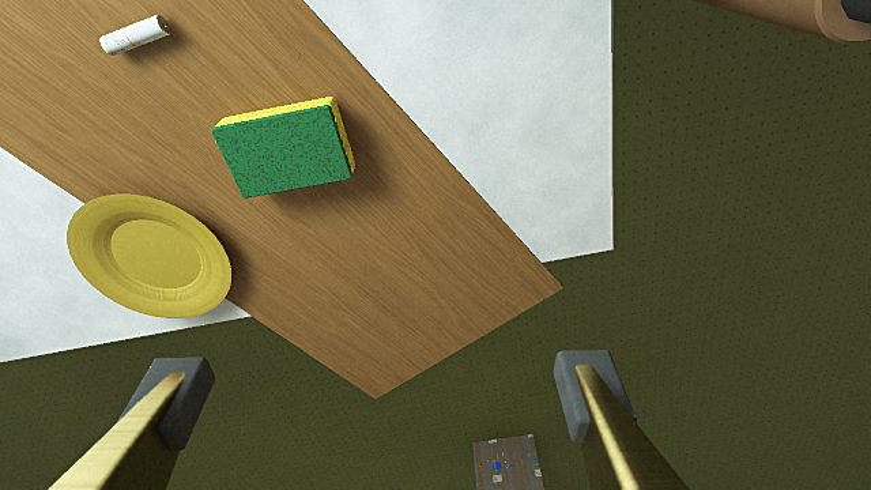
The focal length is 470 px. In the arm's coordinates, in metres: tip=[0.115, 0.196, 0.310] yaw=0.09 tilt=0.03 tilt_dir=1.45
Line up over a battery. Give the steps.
Battery: at (135, 34)
Going straight down, the gripper lands at: (413, 41)
Error right in the image ≈ -0.206 m
Error up in the image ≈ 0.012 m
Image right, in the arm's axes = (cos(yaw), sin(yaw)) = (cos(0.09), sin(0.09)) = (0.996, 0.090)
Image up, in the arm's axes = (-sin(yaw), cos(yaw)) = (-0.090, 0.996)
Move = error right · image right + error up · image up = -0.206 · (0.996, 0.090) + 0.012 · (-0.090, 0.996) = (-0.206, -0.007) m
Goal = tip + move = (0.115, 0.196) + (-0.206, -0.007) = (-0.091, 0.189) m
Length of the move = √((-0.206)² + (-0.007)²) = 0.206 m
Already lined up (within 0.02 m)? 0.206 ≥ 0.02, so no
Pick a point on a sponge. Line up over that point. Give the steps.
Sponge: at (286, 147)
Going straight down, the gripper lands at: (413, 41)
Error right in the image ≈ -0.107 m
Error up in the image ≈ -0.075 m
Image right, in the arm's axes = (cos(yaw), sin(yaw)) = (cos(0.09), sin(0.09)) = (0.996, 0.090)
Image up, in the arm's axes = (-sin(yaw), cos(yaw)) = (-0.090, 0.996)
Move = error right · image right + error up · image up = -0.107 · (0.996, 0.090) + (-0.075) · (-0.090, 0.996) = (-0.100, -0.084) m
Goal = tip + move = (0.115, 0.196) + (-0.100, -0.084) = (0.015, 0.112) m
Length of the move = √((-0.100)² + (-0.084)²) = 0.131 m
Already lined up (within 0.02 m)? 0.131 ≥ 0.02, so no
